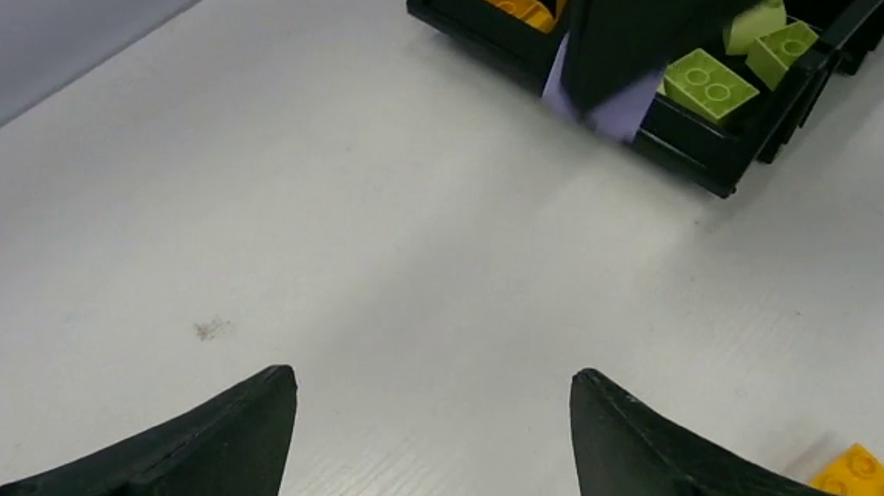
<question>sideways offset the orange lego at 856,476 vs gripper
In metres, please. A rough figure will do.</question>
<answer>right 0.17</answer>
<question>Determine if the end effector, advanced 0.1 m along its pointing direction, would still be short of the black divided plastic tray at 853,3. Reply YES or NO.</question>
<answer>YES</answer>
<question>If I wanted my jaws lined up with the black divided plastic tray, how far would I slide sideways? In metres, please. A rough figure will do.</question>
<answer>right 0.19</answer>
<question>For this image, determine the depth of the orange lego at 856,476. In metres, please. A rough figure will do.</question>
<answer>0.24</answer>
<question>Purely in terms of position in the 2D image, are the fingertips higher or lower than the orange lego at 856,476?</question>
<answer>higher</answer>
